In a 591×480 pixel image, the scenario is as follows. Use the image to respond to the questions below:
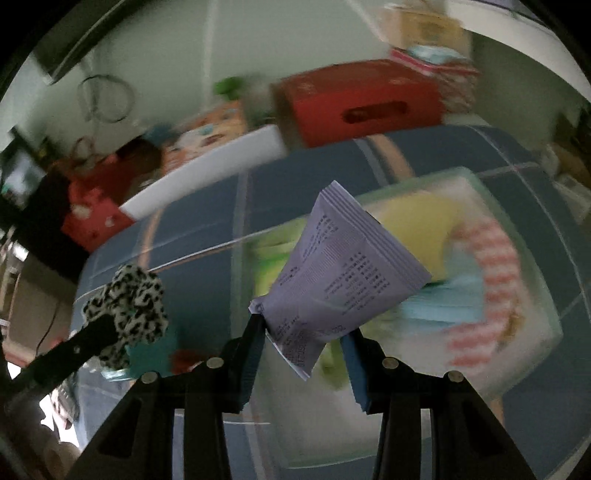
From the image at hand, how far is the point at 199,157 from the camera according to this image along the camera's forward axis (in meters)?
0.365

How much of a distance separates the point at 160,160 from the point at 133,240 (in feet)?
1.103

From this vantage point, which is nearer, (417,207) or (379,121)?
(417,207)

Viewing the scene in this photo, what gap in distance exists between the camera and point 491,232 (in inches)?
6.26

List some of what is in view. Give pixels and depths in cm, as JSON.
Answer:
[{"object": "pale purple printed sachet", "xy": [343, 284], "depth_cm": 8.6}]

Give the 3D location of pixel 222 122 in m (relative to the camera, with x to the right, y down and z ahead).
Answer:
(-0.171, -0.309, 0.420)

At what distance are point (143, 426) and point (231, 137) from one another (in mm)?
477

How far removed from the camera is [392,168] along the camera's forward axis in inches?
10.82

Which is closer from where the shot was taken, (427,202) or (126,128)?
(427,202)

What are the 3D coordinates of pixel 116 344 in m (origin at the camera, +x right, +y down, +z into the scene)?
(-0.117, 0.054, 0.103)

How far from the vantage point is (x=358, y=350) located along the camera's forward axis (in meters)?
0.091

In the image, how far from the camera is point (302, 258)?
10.1 centimetres

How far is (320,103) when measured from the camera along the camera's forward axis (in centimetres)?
35.8

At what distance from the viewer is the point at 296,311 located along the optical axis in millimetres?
101

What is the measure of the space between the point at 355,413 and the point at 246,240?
23.3cm

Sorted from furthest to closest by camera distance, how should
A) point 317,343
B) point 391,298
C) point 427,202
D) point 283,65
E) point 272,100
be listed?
point 272,100
point 283,65
point 427,202
point 317,343
point 391,298

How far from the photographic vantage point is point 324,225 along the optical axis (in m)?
0.087

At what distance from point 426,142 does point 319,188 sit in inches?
7.82
